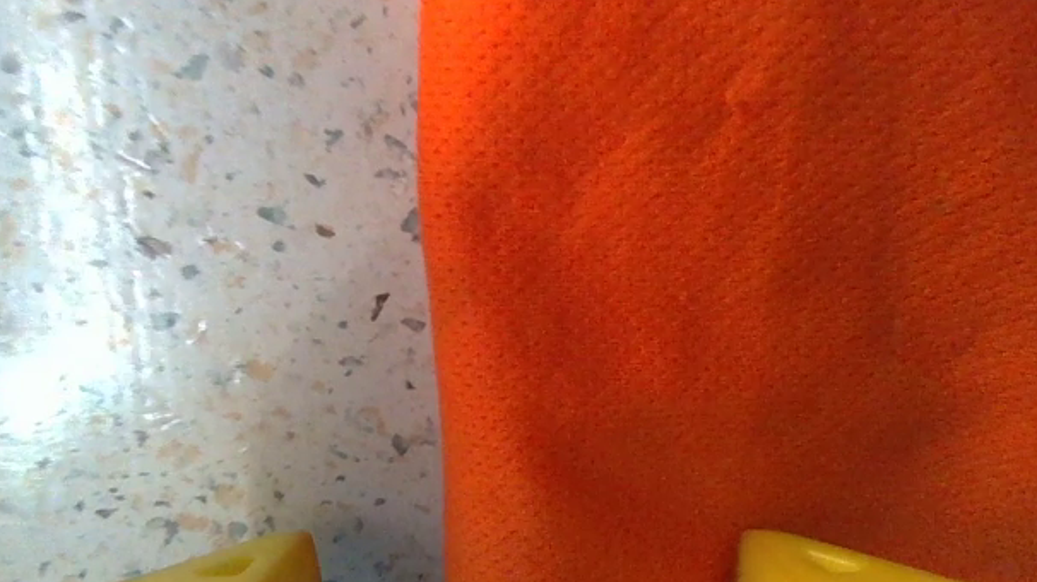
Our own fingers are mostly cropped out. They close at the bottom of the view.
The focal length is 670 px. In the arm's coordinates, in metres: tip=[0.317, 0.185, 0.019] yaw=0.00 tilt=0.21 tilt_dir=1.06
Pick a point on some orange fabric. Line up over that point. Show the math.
Orange fabric: pixel (743, 137)
Spot straight below the gripper: (525, 565)
Offset right in the picture: about 0.027 m
Offset up in the picture: about 0.057 m
Picture right, in the arm's axes = (cos(yaw), sin(yaw)) = (cos(0.00), sin(0.00)) = (1.000, 0.000)
Picture up, in the arm's axes = (-sin(yaw), cos(yaw)) = (0.000, 1.000)
Move = offset right * picture right + offset up * picture up = 0.027 * (1.000, 0.000) + 0.057 * (0.000, 1.000) = (0.027, 0.057) m
Goal = tip + move = (0.317, 0.185) + (0.027, 0.057) = (0.344, 0.242) m
Length of the move = sqrt(0.027^2 + 0.057^2) = 0.063 m
Lined up already (within 0.02 m)? 0.063 >= 0.02, so no
